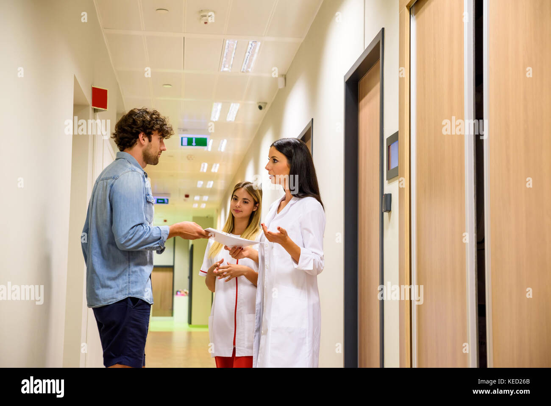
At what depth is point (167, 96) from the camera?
22.9ft

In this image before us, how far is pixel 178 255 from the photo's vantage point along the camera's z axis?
22062 millimetres

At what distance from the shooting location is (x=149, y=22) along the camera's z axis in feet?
15.9

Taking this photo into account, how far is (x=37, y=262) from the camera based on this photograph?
2512mm

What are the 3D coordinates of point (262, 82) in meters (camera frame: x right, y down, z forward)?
(-0.17, -1.49, 6.39)

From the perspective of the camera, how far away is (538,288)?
1365 millimetres

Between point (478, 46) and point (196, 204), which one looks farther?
point (196, 204)

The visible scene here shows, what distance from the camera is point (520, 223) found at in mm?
1433

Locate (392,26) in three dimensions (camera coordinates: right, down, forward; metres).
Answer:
(0.60, -0.91, 2.65)

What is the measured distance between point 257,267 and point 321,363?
1571 millimetres

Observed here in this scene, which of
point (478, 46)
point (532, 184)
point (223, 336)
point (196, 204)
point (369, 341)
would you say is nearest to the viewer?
point (532, 184)

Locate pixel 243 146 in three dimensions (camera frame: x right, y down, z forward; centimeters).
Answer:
(-59, -104, 946)

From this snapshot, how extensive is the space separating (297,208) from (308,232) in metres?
0.12

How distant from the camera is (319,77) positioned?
4434mm

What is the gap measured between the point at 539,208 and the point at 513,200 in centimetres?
9

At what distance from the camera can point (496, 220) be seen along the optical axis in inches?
59.6

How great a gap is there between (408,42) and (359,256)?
1.66 meters

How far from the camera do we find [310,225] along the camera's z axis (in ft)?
6.97

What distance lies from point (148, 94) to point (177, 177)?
5410 mm

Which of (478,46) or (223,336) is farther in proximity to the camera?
(223,336)

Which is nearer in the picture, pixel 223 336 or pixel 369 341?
pixel 223 336

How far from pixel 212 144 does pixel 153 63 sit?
348 cm

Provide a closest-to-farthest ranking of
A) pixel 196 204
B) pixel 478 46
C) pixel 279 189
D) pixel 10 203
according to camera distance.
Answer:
pixel 478 46 < pixel 10 203 < pixel 279 189 < pixel 196 204
